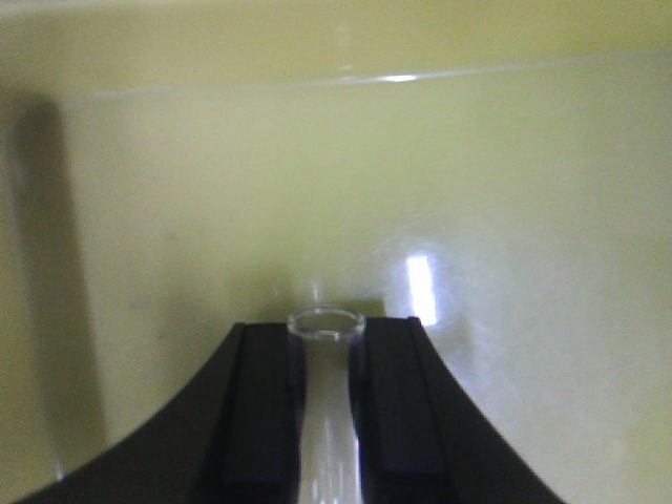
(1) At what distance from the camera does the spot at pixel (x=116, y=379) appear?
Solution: about 13.1 centimeters
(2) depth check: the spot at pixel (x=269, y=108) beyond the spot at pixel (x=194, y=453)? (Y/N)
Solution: Y
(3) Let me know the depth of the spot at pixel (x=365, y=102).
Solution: about 13.5 centimeters
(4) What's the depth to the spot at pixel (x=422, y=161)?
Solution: about 13.7 centimeters
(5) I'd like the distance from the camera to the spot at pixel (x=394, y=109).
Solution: about 13.6 centimeters
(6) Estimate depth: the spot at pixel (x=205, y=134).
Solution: about 13.1 centimeters
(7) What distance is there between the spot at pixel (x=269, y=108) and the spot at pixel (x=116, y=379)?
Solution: about 7.9 centimeters
